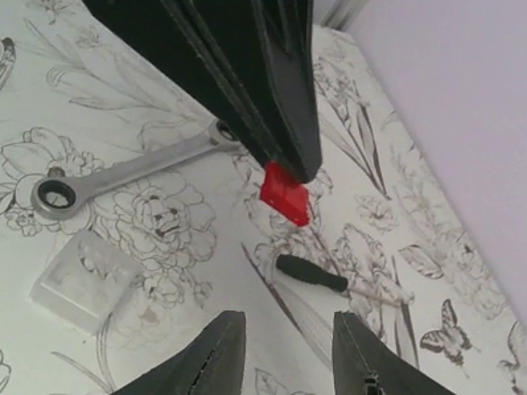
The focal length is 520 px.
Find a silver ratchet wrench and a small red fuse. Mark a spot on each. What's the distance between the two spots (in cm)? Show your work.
Silver ratchet wrench: at (120, 180), depth ≈ 42.4 cm
Small red fuse: at (285, 192), depth ≈ 15.1 cm
Gap in the image plane ≈ 14.8 cm
Depth gap = 42.4 - 15.1 = 27.3 cm
Distance = √(gap in the image plane² + depth gap²) = √(14.8² + 27.3²) = 31.1 cm
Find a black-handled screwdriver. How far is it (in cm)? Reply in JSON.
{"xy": [313, 272], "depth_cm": 48.3}
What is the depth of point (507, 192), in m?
0.68
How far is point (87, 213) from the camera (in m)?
0.40
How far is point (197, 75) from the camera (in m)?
0.14
